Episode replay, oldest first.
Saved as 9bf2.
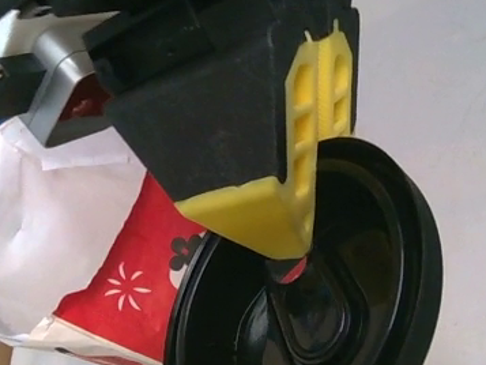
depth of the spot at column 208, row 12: 13 cm
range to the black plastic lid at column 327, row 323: 14 cm
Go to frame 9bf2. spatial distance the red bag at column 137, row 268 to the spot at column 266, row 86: 17 cm
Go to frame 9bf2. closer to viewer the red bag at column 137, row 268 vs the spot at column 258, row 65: The spot at column 258, row 65
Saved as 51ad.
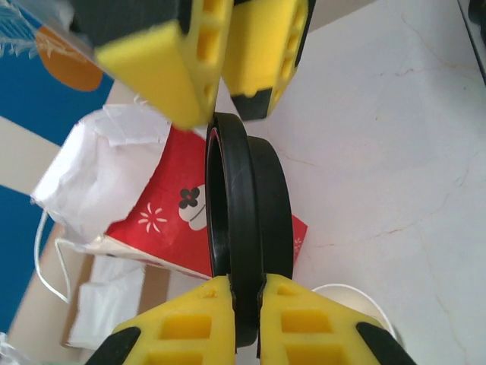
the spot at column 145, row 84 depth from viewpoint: 10 cm
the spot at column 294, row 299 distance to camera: 8 cm
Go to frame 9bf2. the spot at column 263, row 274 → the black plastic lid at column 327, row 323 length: 3 cm
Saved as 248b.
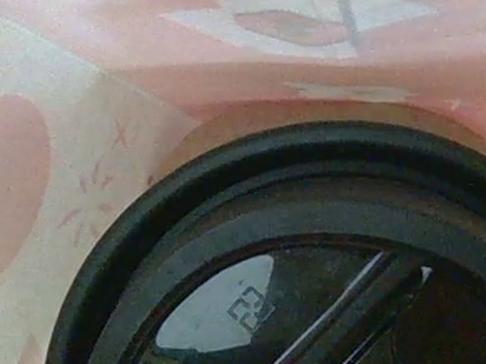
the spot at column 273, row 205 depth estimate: 8 cm
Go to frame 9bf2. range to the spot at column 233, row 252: 17 cm
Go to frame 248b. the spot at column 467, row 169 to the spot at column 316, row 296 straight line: 3 cm
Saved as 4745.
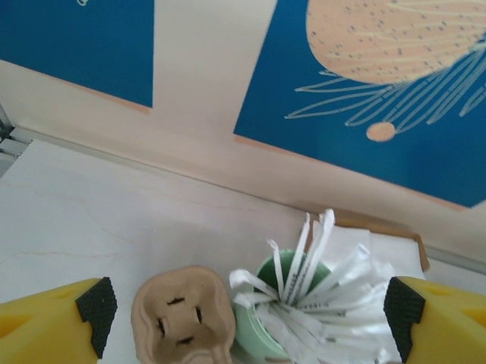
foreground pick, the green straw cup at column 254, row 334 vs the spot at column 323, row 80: The green straw cup at column 254, row 334
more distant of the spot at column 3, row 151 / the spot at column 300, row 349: The spot at column 3, row 151
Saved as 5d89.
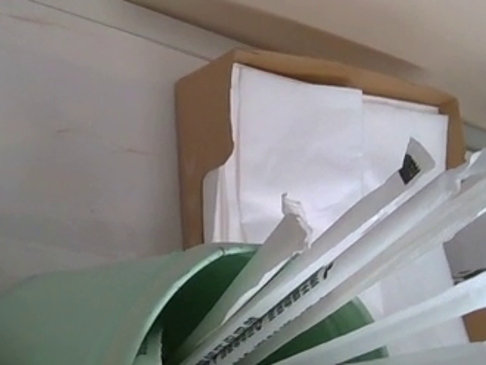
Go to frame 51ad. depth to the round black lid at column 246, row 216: 8 cm
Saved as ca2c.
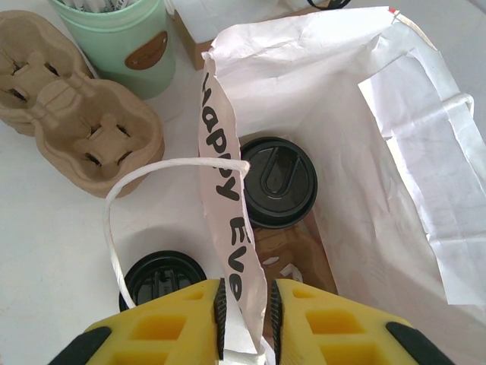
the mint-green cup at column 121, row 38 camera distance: 29 cm
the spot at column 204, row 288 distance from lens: 8 cm
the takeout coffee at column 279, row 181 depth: 28 cm
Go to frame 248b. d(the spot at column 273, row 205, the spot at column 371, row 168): 2 cm
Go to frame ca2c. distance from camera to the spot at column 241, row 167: 13 cm
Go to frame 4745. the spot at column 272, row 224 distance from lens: 53 cm
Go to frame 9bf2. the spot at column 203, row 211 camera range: 15 cm
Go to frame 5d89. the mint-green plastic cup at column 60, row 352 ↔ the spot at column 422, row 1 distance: 30 cm
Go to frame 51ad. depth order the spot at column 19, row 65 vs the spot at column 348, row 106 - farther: The spot at column 19, row 65
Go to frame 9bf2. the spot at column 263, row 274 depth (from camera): 17 cm
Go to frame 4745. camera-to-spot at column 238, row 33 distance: 33 cm
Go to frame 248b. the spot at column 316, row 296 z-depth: 8 cm
